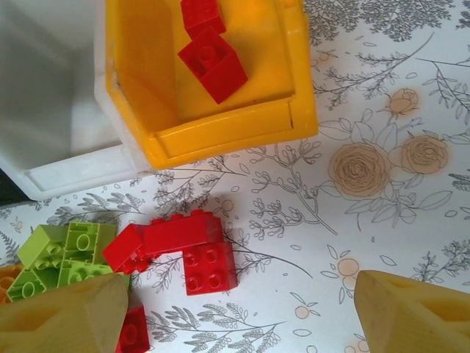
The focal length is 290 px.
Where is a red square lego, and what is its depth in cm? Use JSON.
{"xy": [211, 268], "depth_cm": 19.3}
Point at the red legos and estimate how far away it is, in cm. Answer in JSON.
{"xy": [176, 235], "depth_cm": 19.3}
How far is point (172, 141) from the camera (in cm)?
19.7
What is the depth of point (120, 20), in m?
0.191
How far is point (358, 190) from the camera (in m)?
0.193
